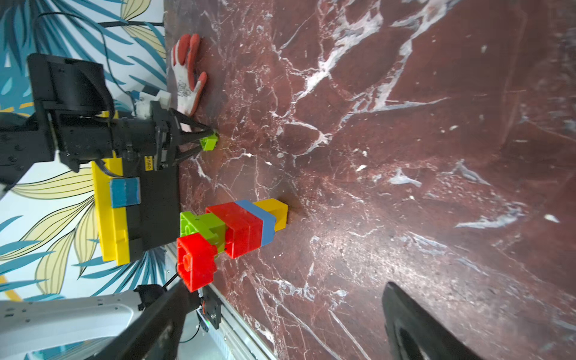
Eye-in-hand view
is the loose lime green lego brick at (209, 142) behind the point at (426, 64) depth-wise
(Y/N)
Y
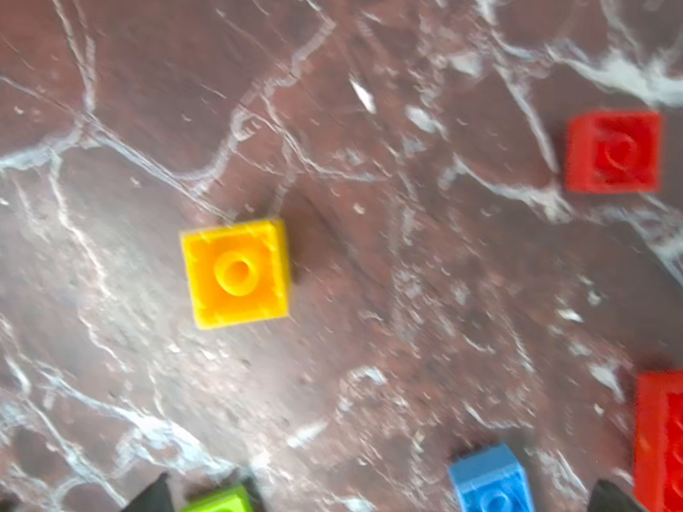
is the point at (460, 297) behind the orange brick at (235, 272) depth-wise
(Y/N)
Y
